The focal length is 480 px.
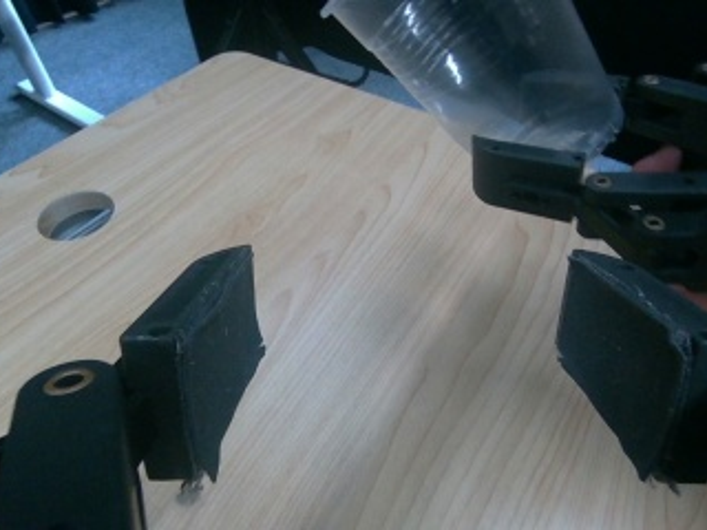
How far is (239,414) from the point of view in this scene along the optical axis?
0.240m

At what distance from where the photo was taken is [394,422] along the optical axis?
23.7 centimetres

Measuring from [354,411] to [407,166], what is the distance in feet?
0.664

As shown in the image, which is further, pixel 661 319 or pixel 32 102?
pixel 32 102

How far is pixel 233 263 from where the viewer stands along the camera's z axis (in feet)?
0.304

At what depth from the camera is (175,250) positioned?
313 millimetres

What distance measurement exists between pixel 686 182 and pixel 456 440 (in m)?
0.151

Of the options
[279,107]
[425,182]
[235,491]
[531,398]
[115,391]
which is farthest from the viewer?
[279,107]

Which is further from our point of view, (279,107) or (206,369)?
(279,107)

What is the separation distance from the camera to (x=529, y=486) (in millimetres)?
216

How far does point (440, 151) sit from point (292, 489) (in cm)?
27.4

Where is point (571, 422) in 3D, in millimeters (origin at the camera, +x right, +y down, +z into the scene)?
(108, 79, 235)

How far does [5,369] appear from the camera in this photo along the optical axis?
10.13 inches

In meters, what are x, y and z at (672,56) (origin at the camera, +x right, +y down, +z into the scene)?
(0.600, -0.392, 0.880)

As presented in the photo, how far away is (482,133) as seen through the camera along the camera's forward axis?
0.168 meters

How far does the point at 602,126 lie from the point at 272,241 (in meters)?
0.211

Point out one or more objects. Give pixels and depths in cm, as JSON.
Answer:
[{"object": "cup", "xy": [482, 67], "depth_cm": 14.9}]

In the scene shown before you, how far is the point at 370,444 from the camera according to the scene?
23.0 cm
